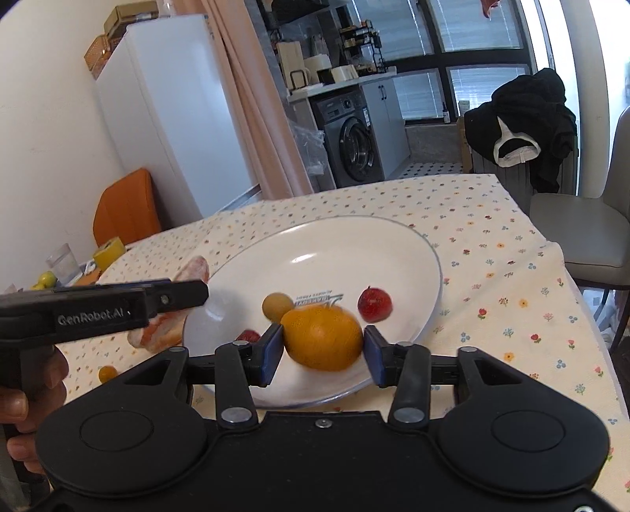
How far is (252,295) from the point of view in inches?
10.60

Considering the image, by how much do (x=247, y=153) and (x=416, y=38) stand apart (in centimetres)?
201.3

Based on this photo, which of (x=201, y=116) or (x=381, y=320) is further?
(x=201, y=116)

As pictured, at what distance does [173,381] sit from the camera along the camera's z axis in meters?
0.067

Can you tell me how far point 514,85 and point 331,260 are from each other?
40.67 inches

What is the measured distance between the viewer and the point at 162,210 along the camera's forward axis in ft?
3.675

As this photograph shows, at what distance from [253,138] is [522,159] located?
3.439 feet

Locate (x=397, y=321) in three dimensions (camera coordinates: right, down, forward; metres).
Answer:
(0.050, 0.042, 0.195)

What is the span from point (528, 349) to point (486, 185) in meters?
0.271

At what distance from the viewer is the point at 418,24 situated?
1.819 m

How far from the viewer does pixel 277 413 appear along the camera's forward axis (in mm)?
59

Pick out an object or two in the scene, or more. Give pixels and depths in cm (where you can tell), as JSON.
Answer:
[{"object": "plate", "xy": [335, 252], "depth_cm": 28.1}, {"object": "yellowish fruit", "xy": [278, 305], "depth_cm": 22.6}, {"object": "segment", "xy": [195, 268], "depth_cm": 19.7}, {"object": "glass", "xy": [63, 262]}, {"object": "red fruit", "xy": [374, 303], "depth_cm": 20.3}, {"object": "yellow tape roll", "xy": [108, 252], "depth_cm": 50.4}]

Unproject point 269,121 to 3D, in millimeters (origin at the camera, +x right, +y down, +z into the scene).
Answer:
(-234, -595, 1146)

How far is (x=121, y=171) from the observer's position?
3.766 ft

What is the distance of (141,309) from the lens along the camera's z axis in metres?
0.120

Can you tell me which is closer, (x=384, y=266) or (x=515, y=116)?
(x=384, y=266)

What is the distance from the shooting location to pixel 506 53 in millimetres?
1553

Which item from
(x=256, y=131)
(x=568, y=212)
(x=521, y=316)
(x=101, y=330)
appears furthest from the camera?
(x=256, y=131)
